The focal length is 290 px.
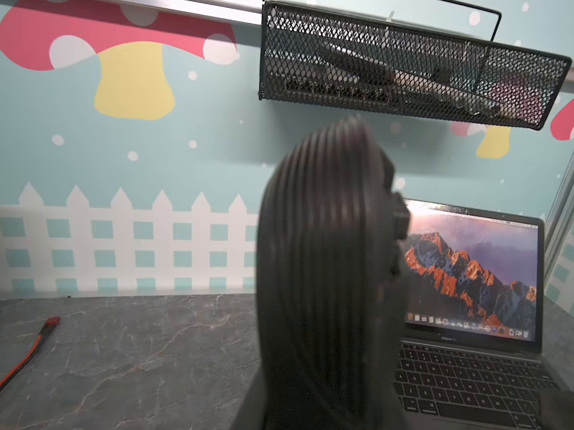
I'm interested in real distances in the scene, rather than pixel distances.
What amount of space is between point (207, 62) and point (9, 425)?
1.468 feet

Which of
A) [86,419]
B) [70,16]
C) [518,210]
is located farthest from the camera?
[518,210]

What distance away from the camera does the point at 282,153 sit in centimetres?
49.5

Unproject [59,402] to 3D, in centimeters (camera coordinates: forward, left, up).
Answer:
(35.5, 24.2, -18.8)

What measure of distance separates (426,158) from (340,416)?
55.0 centimetres

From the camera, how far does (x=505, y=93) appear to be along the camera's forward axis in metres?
0.316

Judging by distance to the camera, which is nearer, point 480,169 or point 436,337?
point 436,337

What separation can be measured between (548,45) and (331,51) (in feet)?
1.602

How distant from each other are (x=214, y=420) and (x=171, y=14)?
48.3 centimetres

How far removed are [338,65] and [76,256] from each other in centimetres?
49.9

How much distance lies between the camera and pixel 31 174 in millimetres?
463

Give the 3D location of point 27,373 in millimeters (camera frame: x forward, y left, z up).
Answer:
(383, 297, -170)

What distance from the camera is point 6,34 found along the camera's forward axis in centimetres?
39.5

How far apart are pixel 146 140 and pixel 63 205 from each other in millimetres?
158

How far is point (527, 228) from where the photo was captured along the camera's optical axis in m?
0.456

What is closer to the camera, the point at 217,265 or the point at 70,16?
the point at 70,16

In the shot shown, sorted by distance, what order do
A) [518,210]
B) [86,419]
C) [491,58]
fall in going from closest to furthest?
[491,58]
[86,419]
[518,210]

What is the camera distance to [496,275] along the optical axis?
45.4 cm

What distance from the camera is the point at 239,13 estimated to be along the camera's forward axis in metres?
0.382

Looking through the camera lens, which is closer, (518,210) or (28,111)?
(28,111)

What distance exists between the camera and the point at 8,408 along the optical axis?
1.143ft

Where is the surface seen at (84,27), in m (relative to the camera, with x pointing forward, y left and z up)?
(0.401, 0.265, 0.234)

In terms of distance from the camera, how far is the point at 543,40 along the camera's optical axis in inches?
18.08
